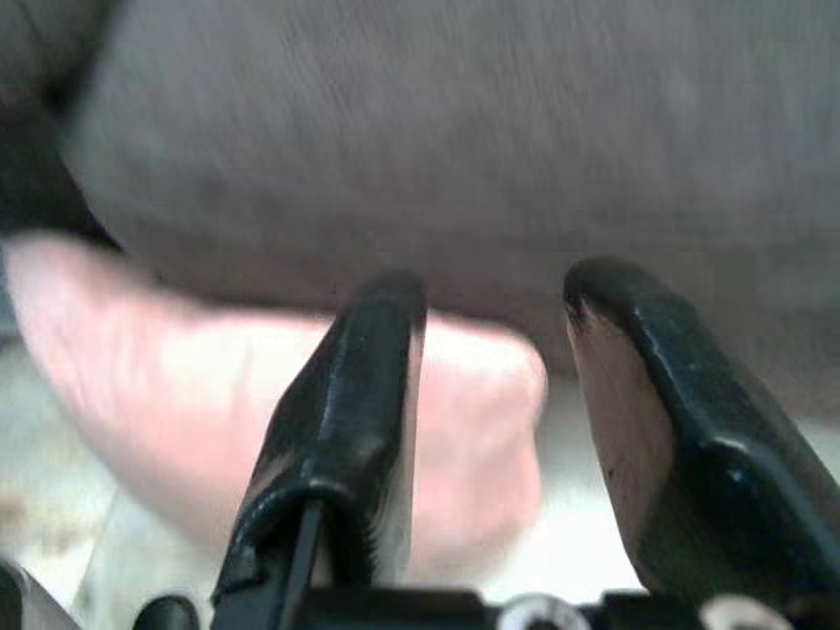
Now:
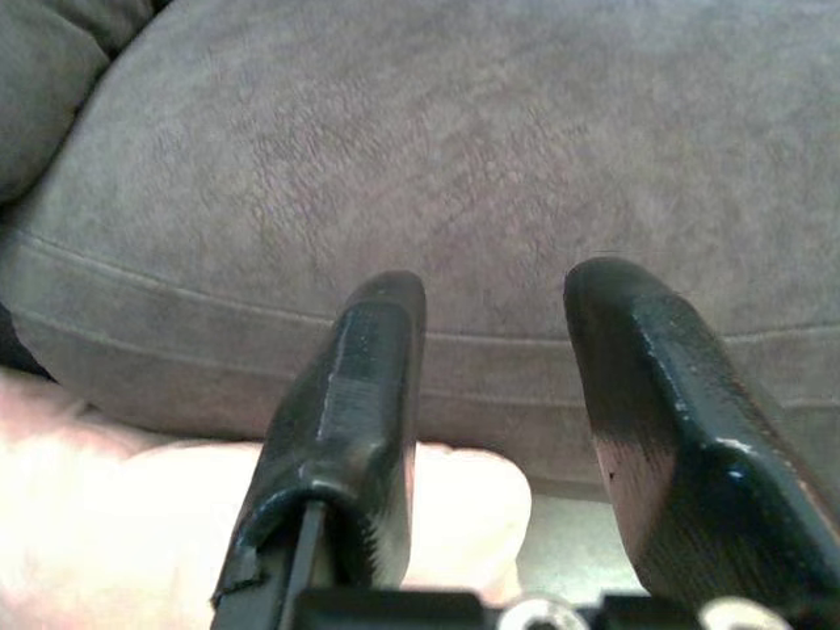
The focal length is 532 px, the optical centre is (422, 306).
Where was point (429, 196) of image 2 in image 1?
[449, 81]
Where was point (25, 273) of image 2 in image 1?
[92, 155]
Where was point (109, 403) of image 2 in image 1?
[172, 273]
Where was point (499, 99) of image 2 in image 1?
out of view
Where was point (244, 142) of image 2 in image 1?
[276, 26]
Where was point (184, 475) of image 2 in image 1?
[238, 336]
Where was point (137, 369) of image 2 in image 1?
[192, 243]
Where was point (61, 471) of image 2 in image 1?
[137, 329]
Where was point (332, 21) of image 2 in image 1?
out of view
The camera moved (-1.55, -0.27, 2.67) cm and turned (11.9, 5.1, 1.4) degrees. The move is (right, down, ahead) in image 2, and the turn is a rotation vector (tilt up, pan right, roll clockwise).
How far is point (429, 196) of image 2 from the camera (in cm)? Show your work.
Same point in image 1: (449, 81)
Lens distortion: small
With the camera's turn undone = (449, 81) rotated by (-11.9, -5.1, -1.4) degrees = (397, 202)
Disparity in x = 397 - 429 = -32 px
Pixels from centre = 397 - 422 = -25 px
Depth = (focal length · move right - pixels from centre · move ahead) / disparity = (532 · (-1.55) - (-25) · 2.67) / (-32) = (-824.6 - (-66.75)) / (-32) = -757.85 / (-32) = 23.7 cm
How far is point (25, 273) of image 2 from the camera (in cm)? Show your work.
Same point in image 1: (92, 155)
Lens distortion: small
With the camera's turn undone = (92, 155) rotated by (-11.9, -5.1, -1.4) degrees = (34, 273)
Disparity in x = 34 - 25 = 9 px, too small to triangulate
Depth ≈ 25.8 cm
